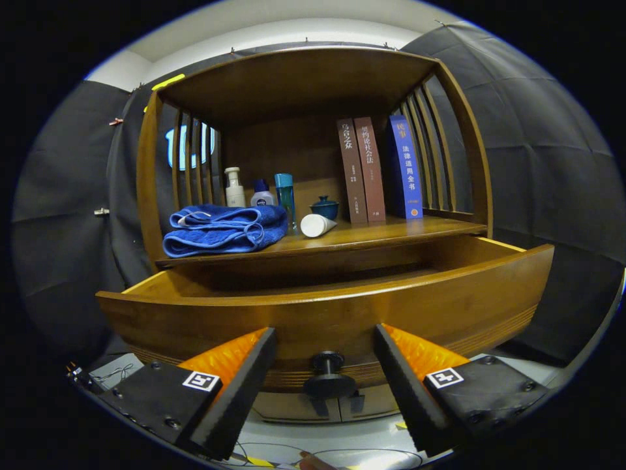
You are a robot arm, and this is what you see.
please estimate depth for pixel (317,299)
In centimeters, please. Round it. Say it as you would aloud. thirteen centimetres
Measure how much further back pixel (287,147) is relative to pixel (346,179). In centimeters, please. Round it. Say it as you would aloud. fourteen centimetres
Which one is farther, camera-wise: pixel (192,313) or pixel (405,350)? pixel (192,313)
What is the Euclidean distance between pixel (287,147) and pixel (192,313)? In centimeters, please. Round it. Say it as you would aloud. fifty-seven centimetres
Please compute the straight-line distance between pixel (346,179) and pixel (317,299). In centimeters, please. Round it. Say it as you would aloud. thirty-six centimetres
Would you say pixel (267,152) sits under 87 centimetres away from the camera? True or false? true
